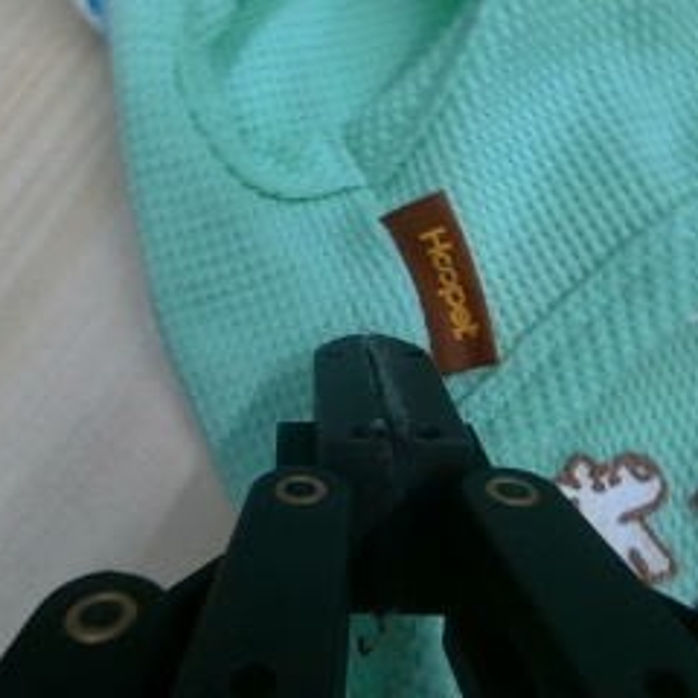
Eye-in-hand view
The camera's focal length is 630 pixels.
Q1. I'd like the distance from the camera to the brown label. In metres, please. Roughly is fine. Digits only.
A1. 0.10

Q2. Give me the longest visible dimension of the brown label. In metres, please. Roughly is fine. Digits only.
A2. 0.03

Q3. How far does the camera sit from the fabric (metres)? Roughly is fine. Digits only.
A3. 0.10

